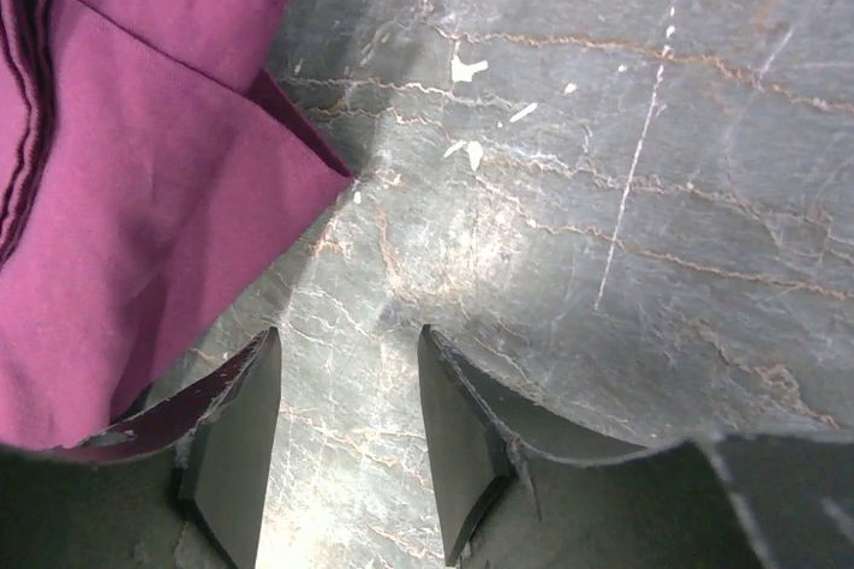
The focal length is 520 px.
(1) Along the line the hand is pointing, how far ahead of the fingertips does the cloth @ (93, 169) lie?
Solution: 2.6 cm.
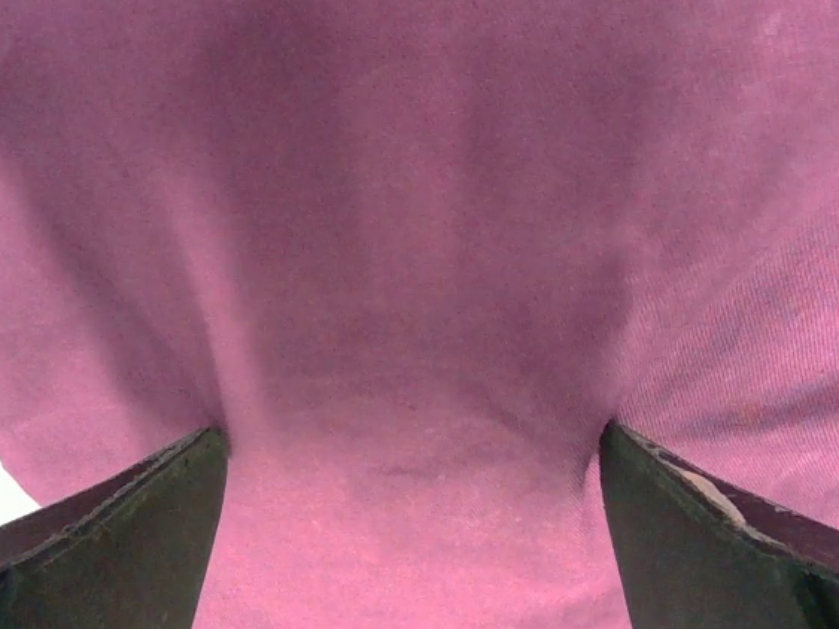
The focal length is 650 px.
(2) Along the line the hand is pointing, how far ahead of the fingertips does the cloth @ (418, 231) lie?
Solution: 1.4 cm.
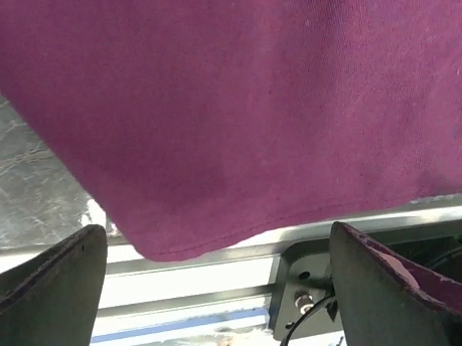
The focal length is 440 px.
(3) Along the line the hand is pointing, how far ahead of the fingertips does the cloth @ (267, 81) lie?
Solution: 4.6 cm.
